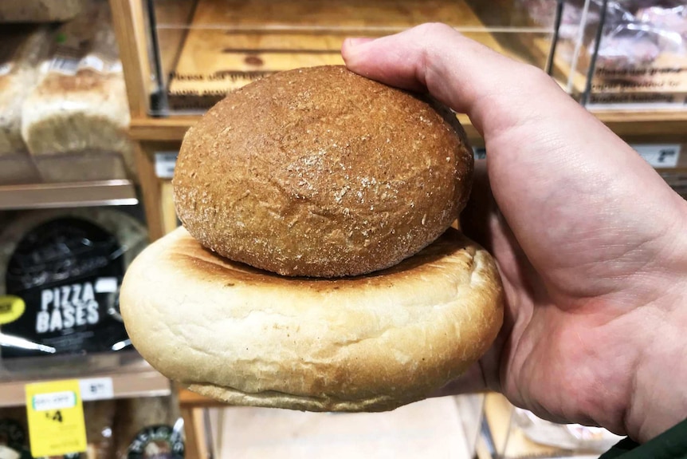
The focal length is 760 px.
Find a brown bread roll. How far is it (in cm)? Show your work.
Position in the image: (322, 174)
Opposite edges: (174, 181), (470, 167)
Size in the image = sqrt((470 - 174)^2 + (181 - 167)^2) = 296 px
Actual size ≈ 8.8 cm
Depth = focal length * actual size / size in the image = 760 * 8.8 / 296 = 22.6 cm
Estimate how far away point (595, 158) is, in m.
0.228
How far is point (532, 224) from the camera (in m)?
0.242
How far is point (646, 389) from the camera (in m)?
0.231
